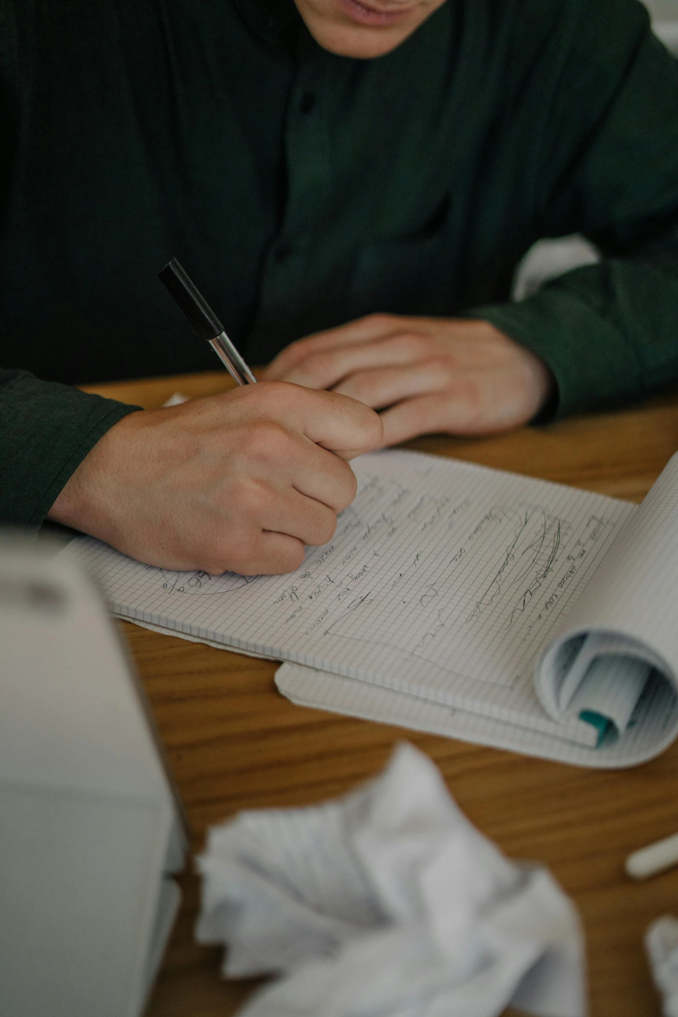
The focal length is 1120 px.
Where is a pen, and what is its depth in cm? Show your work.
Location: (204, 320)
Opposite edges: (166, 265), (249, 384)
Size in the image = √((249 − 166)² + (384 − 265)²) = 145 px
Real size ≈ 6.2 cm
Depth = focal length × real size / size in the image = 1120 × 6.2 / 145 = 47.9 cm
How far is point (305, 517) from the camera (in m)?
0.437
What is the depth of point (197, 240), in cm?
68.7
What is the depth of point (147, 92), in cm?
63.6
